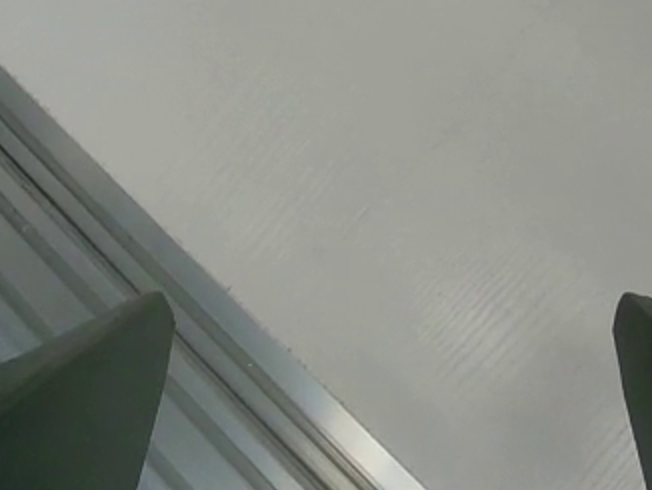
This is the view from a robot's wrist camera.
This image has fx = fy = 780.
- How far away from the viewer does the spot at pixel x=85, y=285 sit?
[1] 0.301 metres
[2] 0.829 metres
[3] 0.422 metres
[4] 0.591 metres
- 3
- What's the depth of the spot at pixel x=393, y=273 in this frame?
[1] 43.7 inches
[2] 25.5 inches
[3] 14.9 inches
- 3
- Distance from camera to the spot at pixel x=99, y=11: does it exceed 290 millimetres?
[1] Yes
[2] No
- 1
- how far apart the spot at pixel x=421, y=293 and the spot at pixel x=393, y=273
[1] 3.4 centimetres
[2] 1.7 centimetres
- 2
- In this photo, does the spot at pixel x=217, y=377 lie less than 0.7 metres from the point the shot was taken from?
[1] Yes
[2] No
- 1
